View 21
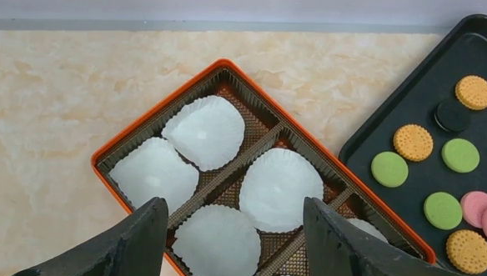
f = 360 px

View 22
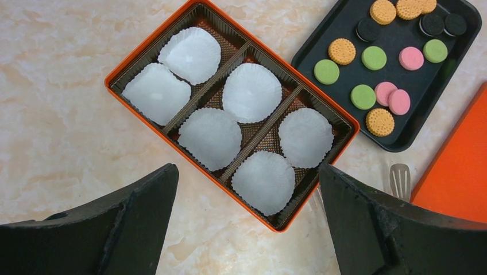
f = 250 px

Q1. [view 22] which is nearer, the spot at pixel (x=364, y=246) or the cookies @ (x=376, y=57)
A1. Pretty sure it's the spot at pixel (x=364, y=246).

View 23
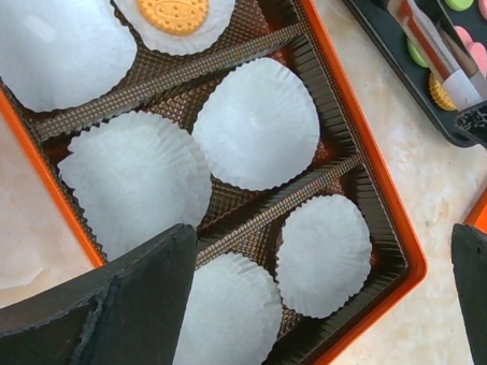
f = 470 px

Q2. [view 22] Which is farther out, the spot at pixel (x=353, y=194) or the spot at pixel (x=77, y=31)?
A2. That would be the spot at pixel (x=77, y=31).

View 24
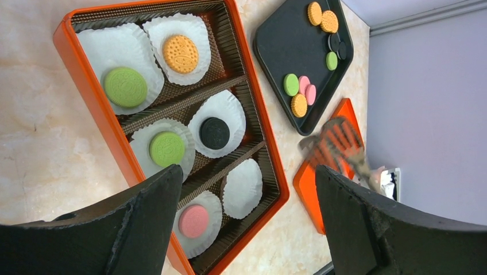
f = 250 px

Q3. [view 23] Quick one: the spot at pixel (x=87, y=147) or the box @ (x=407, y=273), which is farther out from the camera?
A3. I think the box @ (x=407, y=273).

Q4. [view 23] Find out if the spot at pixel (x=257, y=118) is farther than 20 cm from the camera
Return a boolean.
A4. true

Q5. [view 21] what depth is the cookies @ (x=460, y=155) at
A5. It's about 45.5 cm away.

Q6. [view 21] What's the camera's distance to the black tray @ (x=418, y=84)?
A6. Approximately 50.1 cm.

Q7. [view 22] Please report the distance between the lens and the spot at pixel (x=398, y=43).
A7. 46.0 cm from the camera.

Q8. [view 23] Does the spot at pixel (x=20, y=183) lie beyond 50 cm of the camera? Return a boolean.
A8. false

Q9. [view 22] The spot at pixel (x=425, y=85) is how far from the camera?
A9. I'd say 45.2 cm.

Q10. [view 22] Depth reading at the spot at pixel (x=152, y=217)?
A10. About 11.1 cm from the camera.

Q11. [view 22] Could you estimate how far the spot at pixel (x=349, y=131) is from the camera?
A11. The camera is 37.1 cm from the spot at pixel (x=349, y=131).

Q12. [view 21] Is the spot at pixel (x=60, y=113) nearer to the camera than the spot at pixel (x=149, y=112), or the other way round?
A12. The spot at pixel (x=149, y=112) is closer.

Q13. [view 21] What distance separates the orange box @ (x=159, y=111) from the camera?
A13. Looks like 40.7 cm.

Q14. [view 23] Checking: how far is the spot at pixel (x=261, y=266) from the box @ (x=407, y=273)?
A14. I get 11.8 cm.

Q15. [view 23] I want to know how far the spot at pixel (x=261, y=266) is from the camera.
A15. Close to 33.7 cm.

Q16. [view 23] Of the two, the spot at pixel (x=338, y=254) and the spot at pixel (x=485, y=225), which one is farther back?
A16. That would be the spot at pixel (x=485, y=225).

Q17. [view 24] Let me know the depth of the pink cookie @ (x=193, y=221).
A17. 33.6 cm from the camera.

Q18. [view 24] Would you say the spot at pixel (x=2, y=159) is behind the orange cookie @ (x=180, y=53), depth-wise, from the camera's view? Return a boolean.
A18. false

